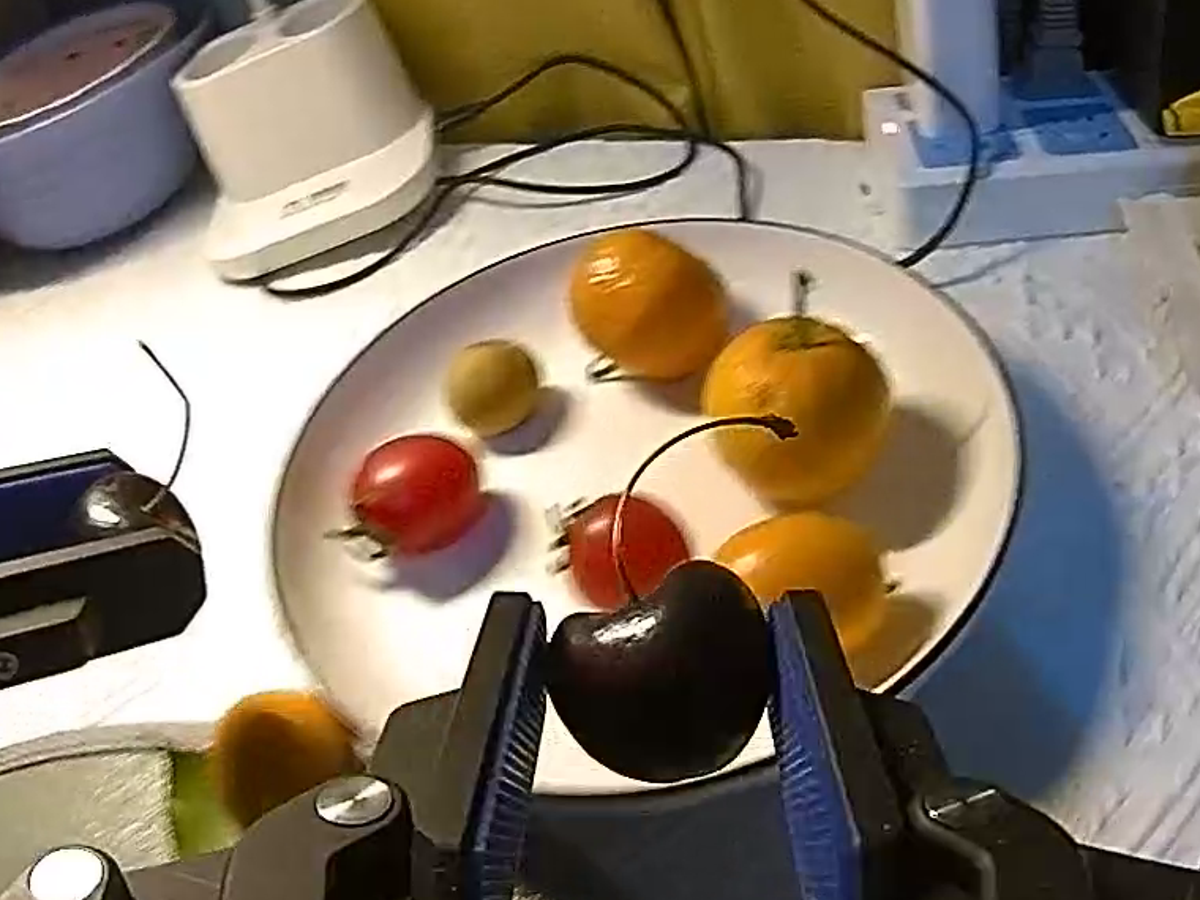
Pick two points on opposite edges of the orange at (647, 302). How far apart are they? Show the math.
Real span ≈ 3.5 cm
Edge pixels: (593, 346), (701, 260)
Span in pixels = √((701 - 593)² + (346 - 260)²) = 138 px
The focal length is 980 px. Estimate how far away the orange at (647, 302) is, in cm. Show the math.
Distance = focal length × real span / span in pixels = 980 × 3.5 / 138 = 24.9 cm
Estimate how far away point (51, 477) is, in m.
0.155
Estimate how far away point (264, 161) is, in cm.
37.4
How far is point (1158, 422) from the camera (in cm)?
23.2
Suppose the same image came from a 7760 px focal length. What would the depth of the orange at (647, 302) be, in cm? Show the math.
Distance = focal length × real span / span in pixels = 7760 × 3.5 / 138 = 196.8 cm
